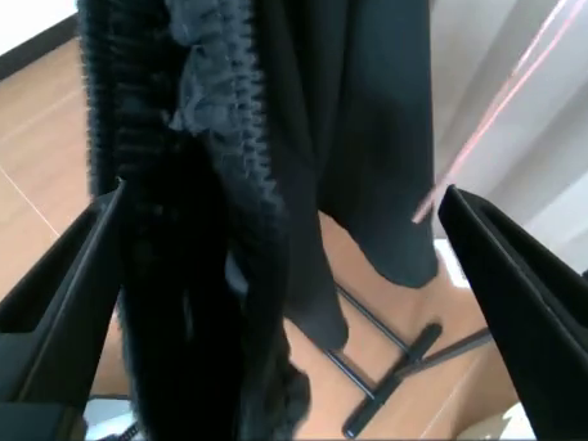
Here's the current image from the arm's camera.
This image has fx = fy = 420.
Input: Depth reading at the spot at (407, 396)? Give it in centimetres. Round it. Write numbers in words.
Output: One hundred sixteen centimetres.
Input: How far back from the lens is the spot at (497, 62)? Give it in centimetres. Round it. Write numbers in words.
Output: Eighty-one centimetres.
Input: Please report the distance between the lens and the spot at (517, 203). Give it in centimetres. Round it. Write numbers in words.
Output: One hundred two centimetres.
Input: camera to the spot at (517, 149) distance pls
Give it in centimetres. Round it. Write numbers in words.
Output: Ninety-four centimetres.
